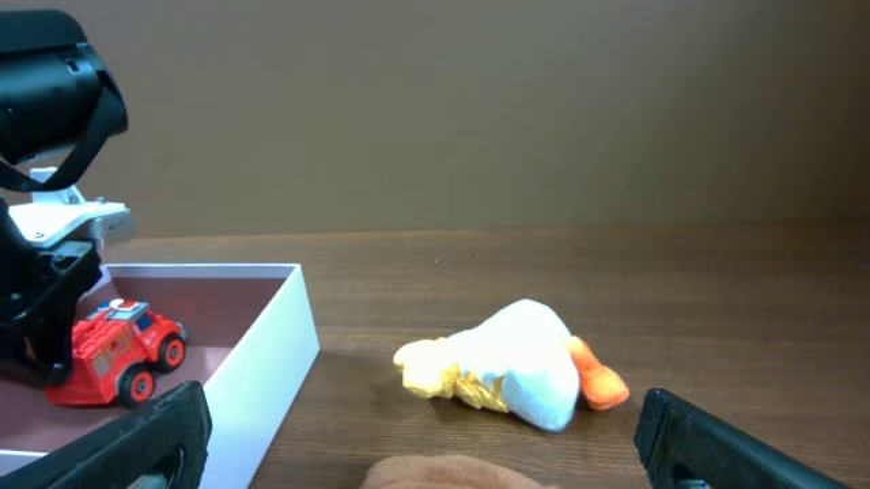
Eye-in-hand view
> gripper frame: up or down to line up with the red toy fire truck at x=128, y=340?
Down
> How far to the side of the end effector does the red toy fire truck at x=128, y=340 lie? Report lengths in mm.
Left 240 mm
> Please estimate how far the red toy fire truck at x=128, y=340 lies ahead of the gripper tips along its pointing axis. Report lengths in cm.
21 cm
